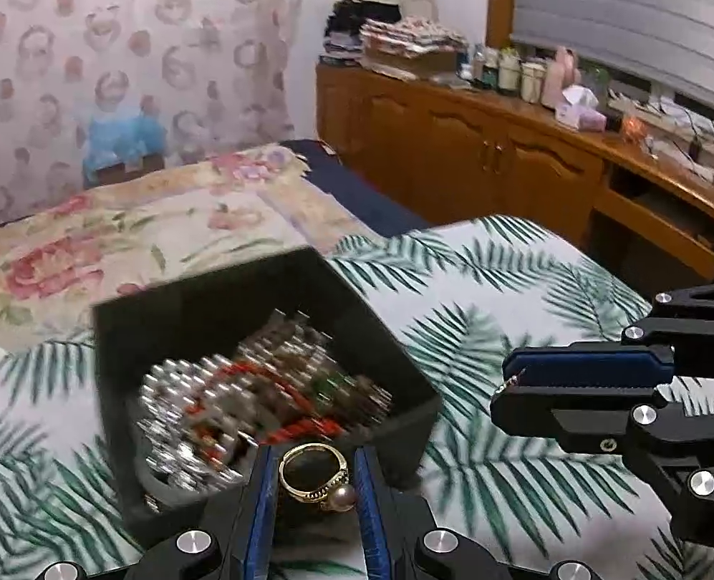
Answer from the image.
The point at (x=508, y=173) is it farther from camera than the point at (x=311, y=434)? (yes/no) yes
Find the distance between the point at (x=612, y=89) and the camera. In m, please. 1.34 m
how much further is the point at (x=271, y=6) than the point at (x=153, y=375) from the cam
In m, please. 1.50 m
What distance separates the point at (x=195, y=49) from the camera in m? 1.66 m
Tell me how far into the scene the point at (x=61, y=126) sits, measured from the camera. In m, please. 1.49 m
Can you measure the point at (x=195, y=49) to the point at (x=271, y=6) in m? 0.41 m
